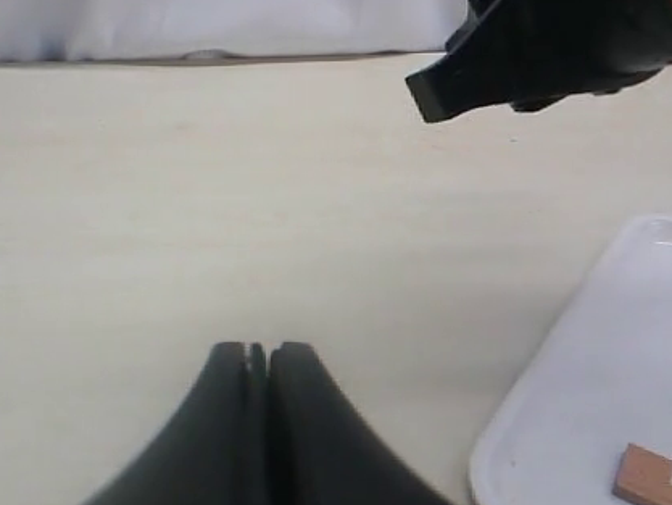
Query: Measure the spot at (547, 499) to the spot at (574, 179), straight line. In cm, please. Format: JSON
Result: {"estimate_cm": 25.3}
Query: Estimate, in the real 3D scene, the distance from the spot at (173, 229) to the spot at (42, 84). In cm, please. Format: JSON
Result: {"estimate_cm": 22.9}
Query: What distance is there between the spot at (368, 358) and the spot at (405, 421) in cm? Format: JSON
Result: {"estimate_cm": 4.1}
Query: From the camera's point of view, is the spot at (574, 179) more than 100 centimeters away? Format: JSON
Result: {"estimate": false}
Query: Depth of the spot at (405, 421) from the viewer in cm? Format: JSON
Result: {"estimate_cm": 35.7}
Query: Depth of the spot at (368, 358) minus depth of the spot at (547, 499) in cm? Format: JSON
Result: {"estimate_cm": 6.3}
Query: Give the depth of the spot at (42, 84) relative to the camera. In cm, please. Format: JSON
Result: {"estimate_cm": 60.8}
Query: Are the camera and the spot at (173, 229) separated by more than 20 centimeters? Format: JSON
Result: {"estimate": true}
